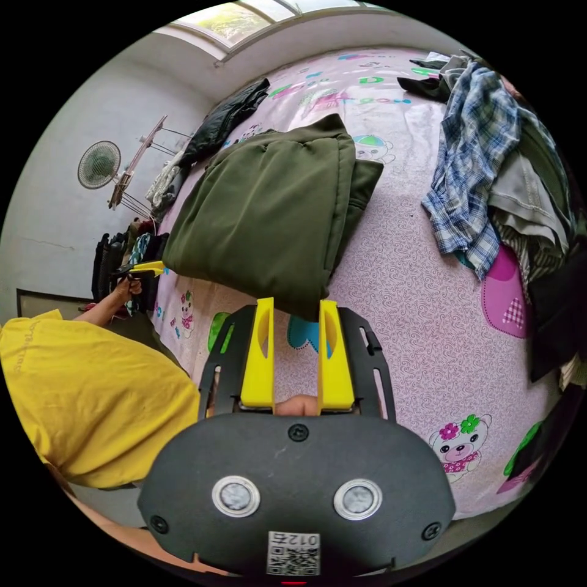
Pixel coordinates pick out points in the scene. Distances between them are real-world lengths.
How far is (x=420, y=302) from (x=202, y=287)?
0.424 m

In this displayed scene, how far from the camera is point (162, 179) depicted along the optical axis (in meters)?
0.595

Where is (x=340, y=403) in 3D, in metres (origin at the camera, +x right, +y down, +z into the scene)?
(0.017, 0.040, 0.058)

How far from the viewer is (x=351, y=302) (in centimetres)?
21.0

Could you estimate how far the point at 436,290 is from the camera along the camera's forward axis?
0.526 ft

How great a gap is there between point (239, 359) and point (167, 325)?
56.4 cm

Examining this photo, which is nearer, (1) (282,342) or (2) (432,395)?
(2) (432,395)

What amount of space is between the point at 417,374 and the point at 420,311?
0.245 ft

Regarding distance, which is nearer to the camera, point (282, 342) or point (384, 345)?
point (384, 345)

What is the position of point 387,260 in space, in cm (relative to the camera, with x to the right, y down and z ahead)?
(11.5, -4.9, 19.2)

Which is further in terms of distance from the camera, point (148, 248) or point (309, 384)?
point (148, 248)

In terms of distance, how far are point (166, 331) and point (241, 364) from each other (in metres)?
0.570

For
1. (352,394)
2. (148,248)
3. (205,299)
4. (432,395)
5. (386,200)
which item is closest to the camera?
(352,394)

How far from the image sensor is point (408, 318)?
174mm

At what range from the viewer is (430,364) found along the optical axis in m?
0.155

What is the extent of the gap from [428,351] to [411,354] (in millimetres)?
21

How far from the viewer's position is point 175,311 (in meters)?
0.443

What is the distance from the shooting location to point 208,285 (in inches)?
14.30

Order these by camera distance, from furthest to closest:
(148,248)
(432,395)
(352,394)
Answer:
1. (148,248)
2. (432,395)
3. (352,394)

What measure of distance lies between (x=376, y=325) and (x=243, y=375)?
0.173 metres

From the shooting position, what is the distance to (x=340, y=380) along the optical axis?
0.066 meters

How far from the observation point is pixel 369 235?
206 millimetres

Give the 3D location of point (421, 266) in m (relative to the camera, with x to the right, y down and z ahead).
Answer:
(0.151, -0.039, 0.171)
